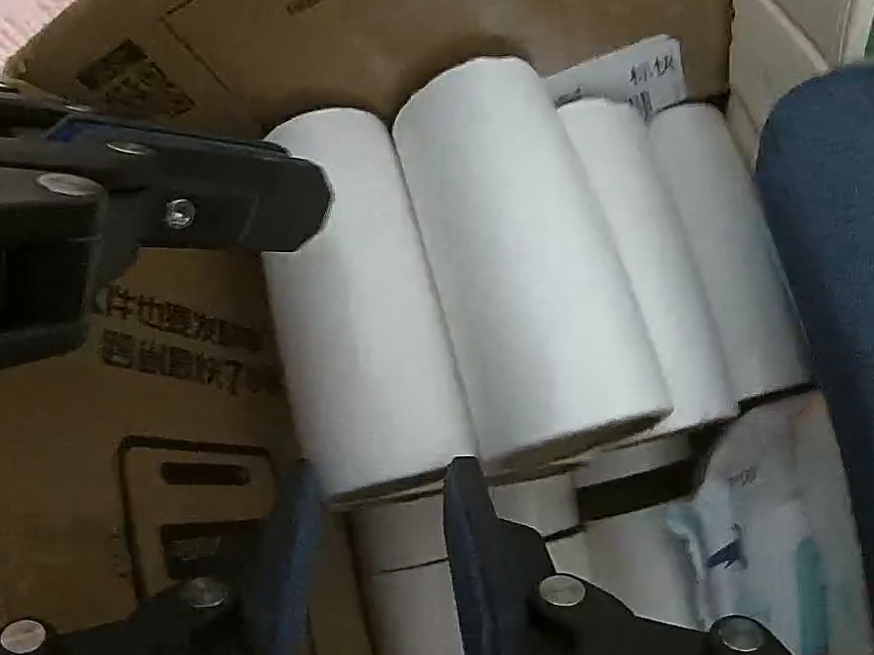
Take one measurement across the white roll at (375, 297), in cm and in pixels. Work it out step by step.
True span: about 4.1 cm
Edges: (275, 323), (431, 283)
Apparent span = sqrt((431 - 275)^2 + (323 - 283)^2) = 161 px
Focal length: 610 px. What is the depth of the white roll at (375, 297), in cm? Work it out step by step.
Depth = focal length * true span / apparent span = 610 * 4.1 / 161 = 15.5 cm
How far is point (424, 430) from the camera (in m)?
0.135
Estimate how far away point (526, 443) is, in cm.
12.4
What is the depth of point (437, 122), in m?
0.152
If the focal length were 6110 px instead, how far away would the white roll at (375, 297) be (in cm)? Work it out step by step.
Depth = focal length * true span / apparent span = 6110 * 4.1 / 161 = 155.6 cm
